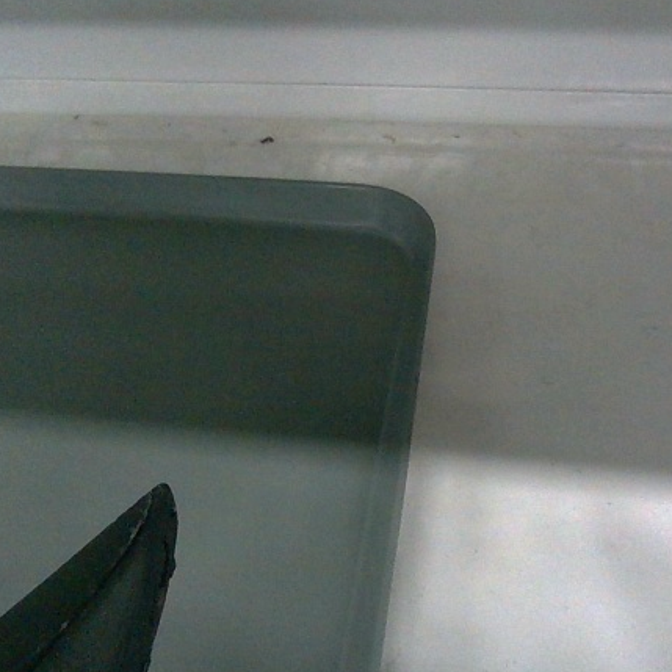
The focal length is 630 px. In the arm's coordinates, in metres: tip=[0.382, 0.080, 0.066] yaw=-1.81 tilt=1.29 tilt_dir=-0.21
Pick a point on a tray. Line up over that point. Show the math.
Tray: pixel (191, 346)
Going straight down, the gripper lands at: (427, 656)
Offset right in the picture ≈ -0.083 m
Offset up in the picture ≈ 0.106 m
Picture right, in the arm's axes = (cos(yaw), sin(yaw)) = (cos(-1.81), sin(-1.81)) = (-0.237, -0.972)
Picture up, in the arm's axes = (-sin(yaw), cos(yaw)) = (0.972, -0.237)
Move = offset right × picture right + offset up × picture up = -0.083 × (-0.237, -0.972) + 0.106 × (0.972, -0.237) = (0.123, 0.056) m
Target = tip + move = (0.382, 0.080) + (0.123, 0.056) = (0.505, 0.136) m
Length of the move = √(0.123² + 0.056²) = 0.135 m
Lined up already (within 0.02 m)? 0.135 ≥ 0.02, so no
